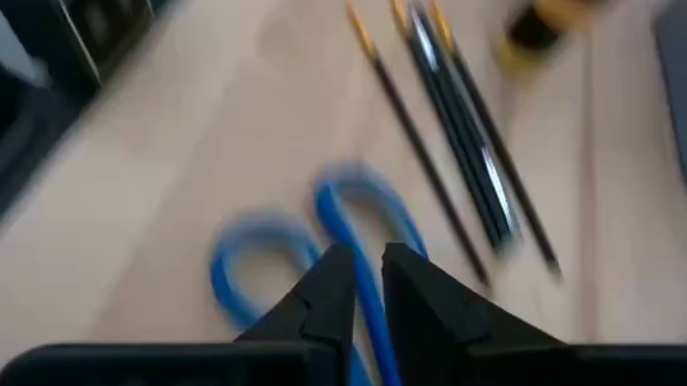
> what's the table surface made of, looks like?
Light-coloured wood
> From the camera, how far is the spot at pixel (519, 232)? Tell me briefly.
Its depth is about 19.2 centimetres.
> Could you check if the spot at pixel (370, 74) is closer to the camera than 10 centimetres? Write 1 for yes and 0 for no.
0
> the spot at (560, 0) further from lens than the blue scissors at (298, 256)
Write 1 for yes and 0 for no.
1
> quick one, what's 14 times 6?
14 times 6 is 84.
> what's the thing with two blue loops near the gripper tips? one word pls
Scissors
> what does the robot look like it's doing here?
The gripper seems to be reaching down to pick up the item with blue loop handles.
